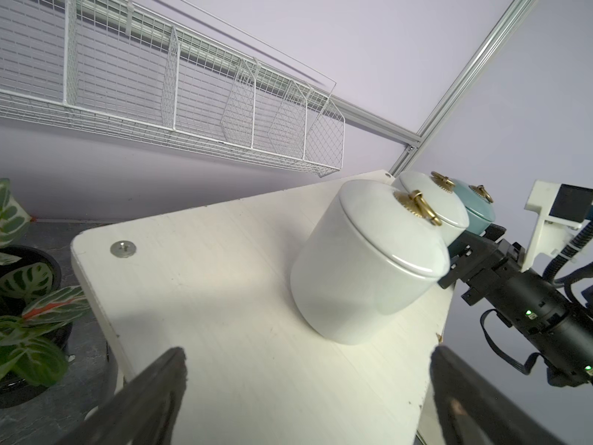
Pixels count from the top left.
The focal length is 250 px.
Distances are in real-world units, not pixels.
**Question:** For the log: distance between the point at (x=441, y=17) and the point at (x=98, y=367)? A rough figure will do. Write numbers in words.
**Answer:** Ninety-two centimetres.

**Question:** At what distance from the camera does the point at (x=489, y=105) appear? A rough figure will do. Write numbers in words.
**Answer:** Sixty-eight centimetres.

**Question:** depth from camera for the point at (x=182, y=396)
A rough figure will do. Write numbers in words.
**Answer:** Ten centimetres.

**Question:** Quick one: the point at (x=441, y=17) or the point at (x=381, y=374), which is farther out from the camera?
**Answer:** The point at (x=441, y=17).

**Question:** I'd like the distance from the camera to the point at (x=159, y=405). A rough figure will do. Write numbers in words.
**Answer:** Eight centimetres.

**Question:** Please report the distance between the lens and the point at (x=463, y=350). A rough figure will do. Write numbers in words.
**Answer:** Seventy-two centimetres.

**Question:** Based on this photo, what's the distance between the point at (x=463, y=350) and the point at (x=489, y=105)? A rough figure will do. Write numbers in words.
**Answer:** Sixty-six centimetres.

